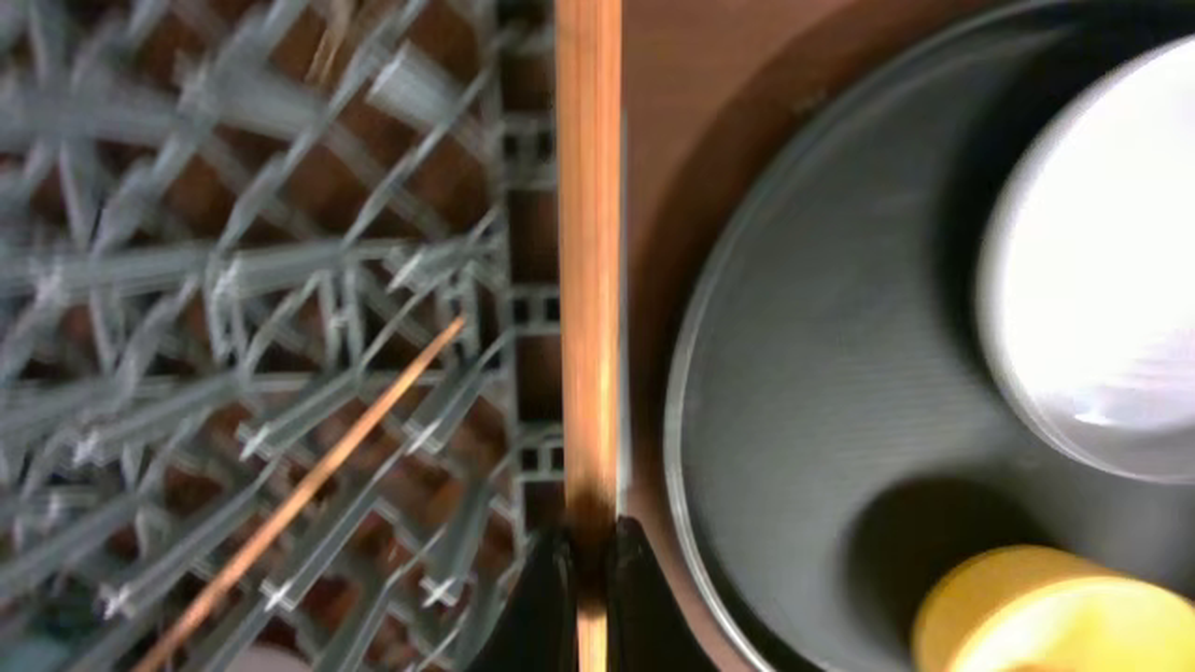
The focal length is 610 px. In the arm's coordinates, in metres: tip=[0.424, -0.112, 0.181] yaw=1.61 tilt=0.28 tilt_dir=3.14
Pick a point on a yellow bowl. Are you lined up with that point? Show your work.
Yellow bowl: at (1031, 613)
Going straight down, the gripper lands at: (592, 346)
Offset right in the picture ≈ 0.193 m
Offset up in the picture ≈ -0.111 m
Picture right, in the arm's axes = (cos(yaw), sin(yaw)) = (cos(1.61), sin(1.61)) = (-0.039, 0.999)
Picture up, in the arm's axes = (-sin(yaw), cos(yaw)) = (-0.999, -0.039)
Move = offset right * picture right + offset up * picture up = 0.193 * (-0.039, 0.999) + (-0.111) * (-0.999, -0.039) = (0.103, 0.197) m
Target = tip + move = (0.424, -0.112) + (0.103, 0.197) = (0.527, 0.085) m
Length of the move = sqrt(0.103^2 + 0.197^2) = 0.222 m
Lined up (within 0.02 m)? 0.222 >= 0.02, so no
